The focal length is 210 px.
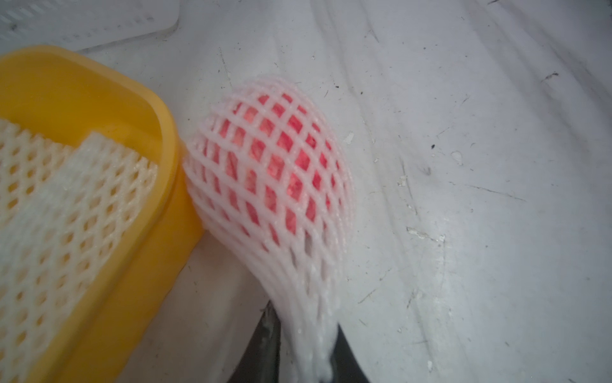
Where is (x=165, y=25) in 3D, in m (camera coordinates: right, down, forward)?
(-0.141, -0.160, 0.224)

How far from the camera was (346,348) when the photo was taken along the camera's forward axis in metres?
0.07

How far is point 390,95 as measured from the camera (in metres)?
0.17

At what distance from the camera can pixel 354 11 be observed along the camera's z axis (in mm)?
203

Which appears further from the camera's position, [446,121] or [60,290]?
[446,121]

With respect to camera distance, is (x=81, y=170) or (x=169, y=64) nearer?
(x=81, y=170)

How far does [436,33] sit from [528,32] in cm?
6.9

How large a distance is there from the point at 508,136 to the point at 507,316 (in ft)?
0.36

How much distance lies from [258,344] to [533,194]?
178mm

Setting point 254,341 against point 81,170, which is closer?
point 254,341

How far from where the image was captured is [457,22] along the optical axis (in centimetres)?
18.5

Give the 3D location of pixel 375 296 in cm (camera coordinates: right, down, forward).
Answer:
(4.4, 5.9, 12.6)

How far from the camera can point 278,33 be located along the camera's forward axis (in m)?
0.20

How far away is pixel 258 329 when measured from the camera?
0.07 metres

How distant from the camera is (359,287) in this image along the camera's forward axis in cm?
12.9

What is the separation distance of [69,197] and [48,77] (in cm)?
9.3

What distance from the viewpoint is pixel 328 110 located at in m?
0.17
